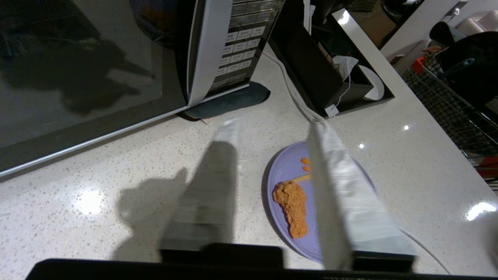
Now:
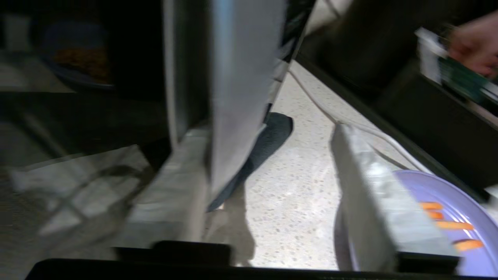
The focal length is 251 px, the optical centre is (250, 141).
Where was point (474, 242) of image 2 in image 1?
hidden
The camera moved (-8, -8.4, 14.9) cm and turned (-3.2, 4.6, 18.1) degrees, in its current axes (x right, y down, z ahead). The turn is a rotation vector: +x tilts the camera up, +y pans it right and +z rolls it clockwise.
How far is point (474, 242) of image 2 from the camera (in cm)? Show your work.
In image 1: hidden, so can't triangulate
Depth ≈ 27.8 cm
